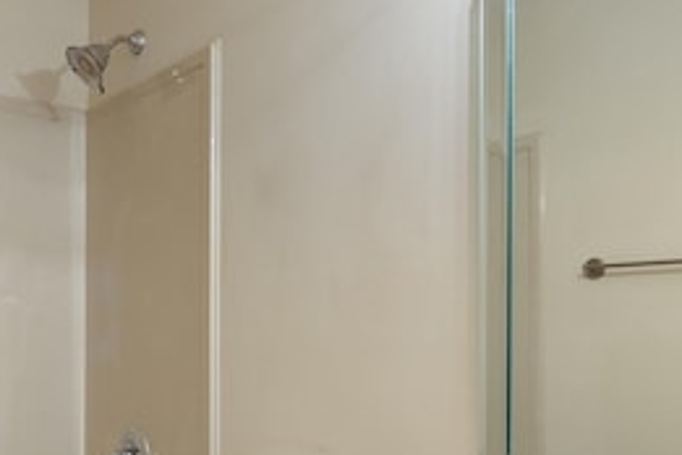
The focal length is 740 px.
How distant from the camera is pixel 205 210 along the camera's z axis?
188cm

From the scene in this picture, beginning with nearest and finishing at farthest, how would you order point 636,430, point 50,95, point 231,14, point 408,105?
point 636,430
point 408,105
point 231,14
point 50,95

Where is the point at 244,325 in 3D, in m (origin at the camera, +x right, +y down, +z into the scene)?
(-0.24, 0.24, 1.74)

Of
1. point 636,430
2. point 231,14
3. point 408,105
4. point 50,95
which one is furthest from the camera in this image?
point 50,95

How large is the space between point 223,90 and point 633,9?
0.99 meters

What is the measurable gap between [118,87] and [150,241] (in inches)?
21.6

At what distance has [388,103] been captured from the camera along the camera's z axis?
145cm

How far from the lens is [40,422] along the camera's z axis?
226 cm

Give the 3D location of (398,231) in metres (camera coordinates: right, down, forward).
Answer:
(0.10, 0.01, 1.41)

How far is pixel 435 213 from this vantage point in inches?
53.1

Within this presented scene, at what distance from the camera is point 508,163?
1.26 metres

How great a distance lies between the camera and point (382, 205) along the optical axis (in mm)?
1443

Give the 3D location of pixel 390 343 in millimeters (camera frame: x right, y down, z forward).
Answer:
(84, 221, 1395)

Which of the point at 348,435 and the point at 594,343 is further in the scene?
the point at 348,435

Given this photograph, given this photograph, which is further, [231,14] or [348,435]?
[231,14]

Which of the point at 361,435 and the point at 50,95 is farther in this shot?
the point at 50,95

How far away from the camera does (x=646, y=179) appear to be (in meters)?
1.14

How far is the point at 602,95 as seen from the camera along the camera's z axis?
1206 millimetres

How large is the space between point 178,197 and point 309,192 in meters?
0.54

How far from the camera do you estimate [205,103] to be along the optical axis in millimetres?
1907

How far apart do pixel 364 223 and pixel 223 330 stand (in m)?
0.54

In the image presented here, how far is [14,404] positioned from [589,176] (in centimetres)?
185

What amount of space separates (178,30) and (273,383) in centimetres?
103
